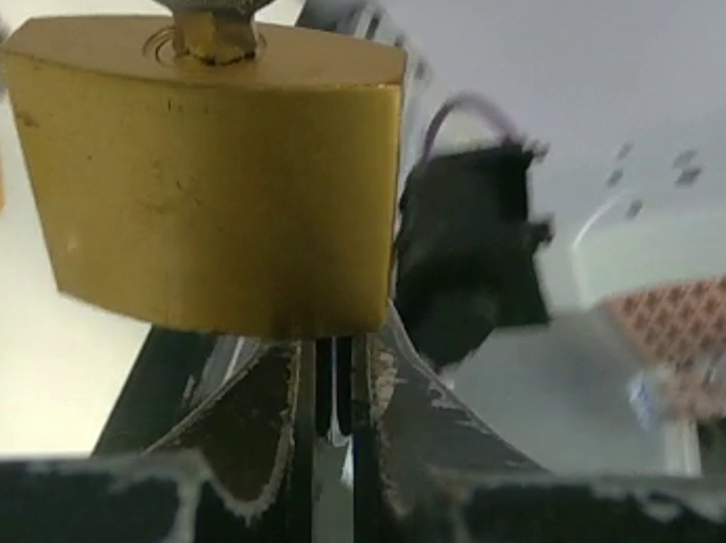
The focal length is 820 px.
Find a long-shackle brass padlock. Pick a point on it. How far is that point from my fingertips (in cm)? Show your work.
Where the fingertips would meet: pixel (336, 302), depth ≈ 14.9 cm
Long-shackle brass padlock: pixel (213, 150), depth ≈ 9.5 cm
Forward = object depth - fingertip depth = 9.5 - 14.9 = -5.4 cm
Right of the fingertips ≈ -1.3 cm
Down from the fingertips ≈ -2.4 cm
Straight-line distance = sqrt(forward^2 + right^2 + down^2) = sqrt((-5.4)^2 + (-1.3)^2 + (-2.4)^2) = 6.1 cm
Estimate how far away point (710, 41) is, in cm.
63.0
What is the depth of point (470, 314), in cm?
35.6
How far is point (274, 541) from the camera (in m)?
0.068
